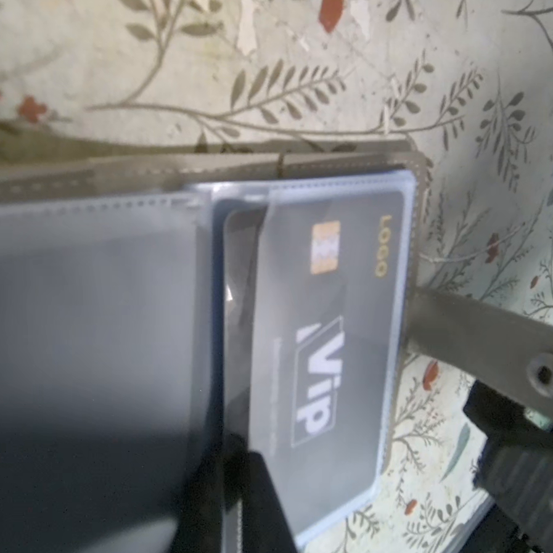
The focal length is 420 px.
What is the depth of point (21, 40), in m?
0.063
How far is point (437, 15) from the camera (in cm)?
12.3
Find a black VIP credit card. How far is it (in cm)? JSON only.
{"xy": [322, 254], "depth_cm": 9.7}
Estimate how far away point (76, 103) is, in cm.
6.9
